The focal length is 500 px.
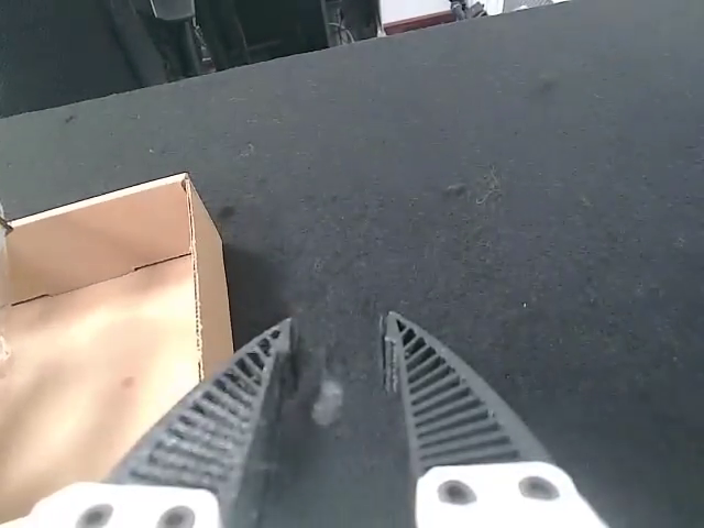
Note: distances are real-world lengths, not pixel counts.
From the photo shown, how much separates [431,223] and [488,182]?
41 mm

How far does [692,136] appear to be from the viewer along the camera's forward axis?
264mm

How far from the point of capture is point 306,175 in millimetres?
294

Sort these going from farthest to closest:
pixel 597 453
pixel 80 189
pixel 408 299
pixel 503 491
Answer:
1. pixel 80 189
2. pixel 408 299
3. pixel 597 453
4. pixel 503 491

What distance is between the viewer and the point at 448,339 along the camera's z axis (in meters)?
0.22

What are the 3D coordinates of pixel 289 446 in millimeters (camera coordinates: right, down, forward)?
(-23, 76, 203)

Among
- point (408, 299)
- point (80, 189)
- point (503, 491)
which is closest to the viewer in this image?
point (503, 491)

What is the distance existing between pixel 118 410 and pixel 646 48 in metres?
0.36

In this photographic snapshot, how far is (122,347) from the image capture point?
0.793 feet

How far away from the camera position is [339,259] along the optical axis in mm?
254

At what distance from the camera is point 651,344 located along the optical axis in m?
0.20

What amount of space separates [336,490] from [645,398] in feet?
0.41

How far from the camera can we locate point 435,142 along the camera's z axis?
0.29m

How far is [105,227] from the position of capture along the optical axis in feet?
0.79

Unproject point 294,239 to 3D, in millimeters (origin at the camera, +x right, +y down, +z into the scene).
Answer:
(-27, -11, 267)

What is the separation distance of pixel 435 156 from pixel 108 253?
0.600 feet

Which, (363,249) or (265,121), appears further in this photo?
(265,121)

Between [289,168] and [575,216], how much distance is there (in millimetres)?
159

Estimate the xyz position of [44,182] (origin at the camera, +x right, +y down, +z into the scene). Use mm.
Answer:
(-199, -51, 331)

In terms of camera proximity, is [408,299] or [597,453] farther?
[408,299]

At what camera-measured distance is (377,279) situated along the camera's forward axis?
243mm

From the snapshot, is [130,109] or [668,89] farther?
[130,109]

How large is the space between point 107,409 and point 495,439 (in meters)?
0.19
